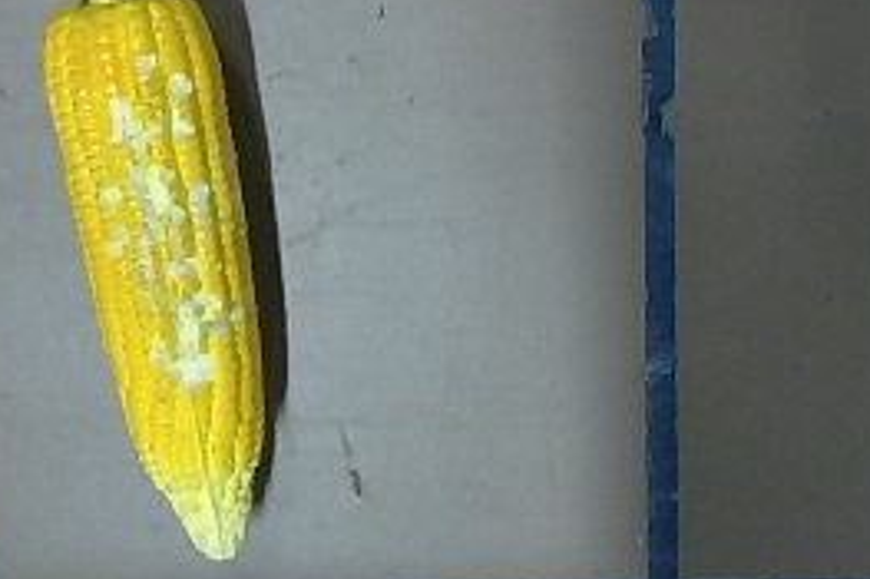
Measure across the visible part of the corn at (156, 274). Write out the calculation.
Physical size ≈ 4.9 cm
Edge pixels: (90, 286), (250, 258)
Size in pixels = √((250 − 90)² + (286 − 258)²) = 162 px
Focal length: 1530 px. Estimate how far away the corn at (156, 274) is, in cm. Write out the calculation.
Depth = focal length × physical size / size in pixels = 1530 × 4.9 / 162 = 46.3 cm
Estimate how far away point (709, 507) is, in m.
0.515
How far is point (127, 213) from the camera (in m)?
0.457
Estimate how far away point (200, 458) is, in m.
0.479
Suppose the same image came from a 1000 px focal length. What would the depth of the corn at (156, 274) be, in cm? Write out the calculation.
Depth = focal length × physical size / size in pixels = 1000 × 4.9 / 162 = 30.2 cm
